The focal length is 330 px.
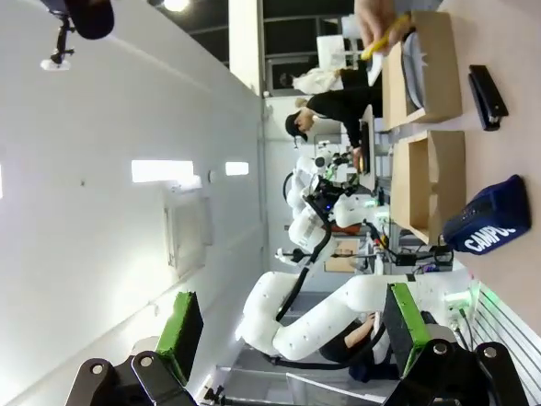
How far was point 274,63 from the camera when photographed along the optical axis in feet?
20.180

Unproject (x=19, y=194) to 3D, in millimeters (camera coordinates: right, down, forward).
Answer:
(-1302, -50, 1408)

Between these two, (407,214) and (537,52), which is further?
(407,214)

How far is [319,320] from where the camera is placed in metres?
0.930

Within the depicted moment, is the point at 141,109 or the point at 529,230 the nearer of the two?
the point at 529,230

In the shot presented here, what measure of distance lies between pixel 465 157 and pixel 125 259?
231.6 centimetres

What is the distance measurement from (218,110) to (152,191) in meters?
1.739

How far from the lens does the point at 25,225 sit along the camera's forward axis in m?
1.442

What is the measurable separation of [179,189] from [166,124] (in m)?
0.629

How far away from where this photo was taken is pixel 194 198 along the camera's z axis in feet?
11.250

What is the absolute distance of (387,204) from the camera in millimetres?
2415

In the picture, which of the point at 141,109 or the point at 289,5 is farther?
the point at 289,5

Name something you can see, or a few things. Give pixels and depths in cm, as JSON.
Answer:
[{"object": "pencil case", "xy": [487, 224], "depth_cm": 41.0}]

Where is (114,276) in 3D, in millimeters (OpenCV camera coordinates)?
(-1109, 518, 2179)

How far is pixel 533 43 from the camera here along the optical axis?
31.2cm

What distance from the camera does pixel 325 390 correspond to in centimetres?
87.0

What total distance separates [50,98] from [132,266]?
54.34 inches

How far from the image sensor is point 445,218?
64.0cm
